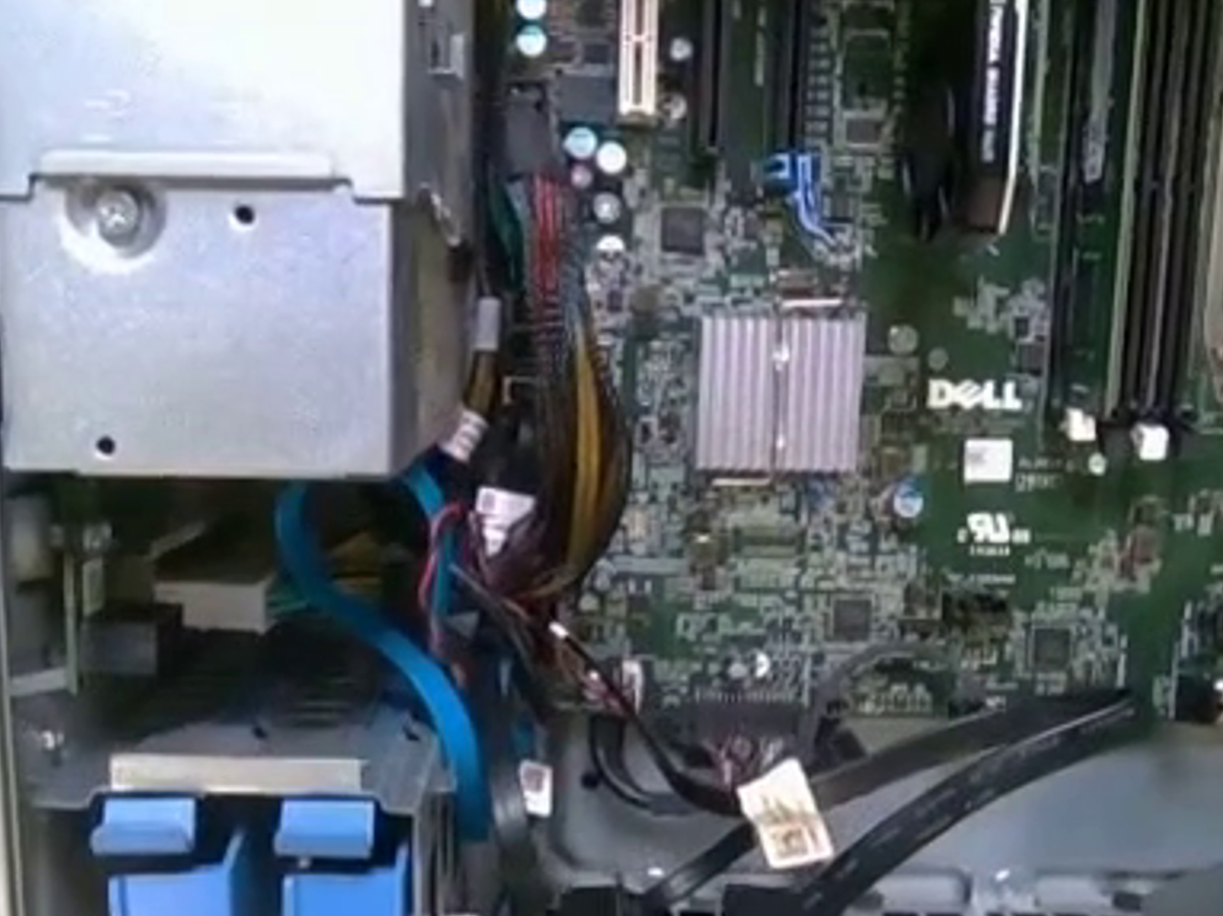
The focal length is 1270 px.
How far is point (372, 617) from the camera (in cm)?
27.3
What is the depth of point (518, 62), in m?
0.322
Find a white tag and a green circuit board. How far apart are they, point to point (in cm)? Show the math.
White tag: at (780, 805), depth ≈ 24.0 cm
Green circuit board: at (1023, 550), depth ≈ 35.2 cm
Offset in the image plane ≈ 9.9 cm
Depth offset = 35.2 - 24.0 = 11.2 cm
Straight-line distance = √(offset in the image plane² + depth offset²) = √(9.9² + 11.2²) = 14.9 cm
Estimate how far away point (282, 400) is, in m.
0.199
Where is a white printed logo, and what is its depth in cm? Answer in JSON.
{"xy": [943, 394], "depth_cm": 34.3}
